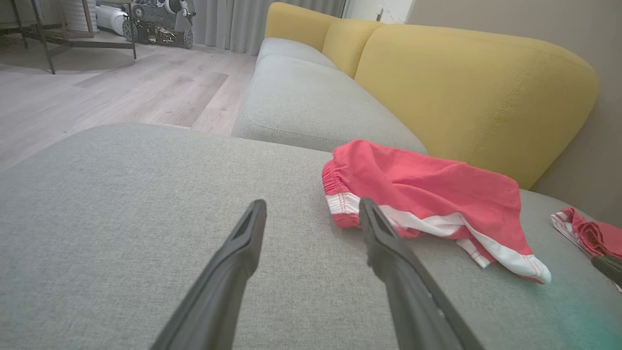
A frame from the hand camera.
If I'm looking through this camera, how far away is the point at (290, 218)? (Unit: cm)
25.5 cm

What's nearer the camera in this picture, the point at (142, 84) or the point at (394, 261)?
The point at (394, 261)

Of the point at (507, 248) and the point at (237, 55), which is a longer way from the camera?
The point at (237, 55)

how far is it the point at (244, 18) to the point at (290, 218)
(Unit: cm)
366.1 cm

Please tell me the depth of the point at (272, 328) as seen from the camera. (Unit: cm)
16.7 cm

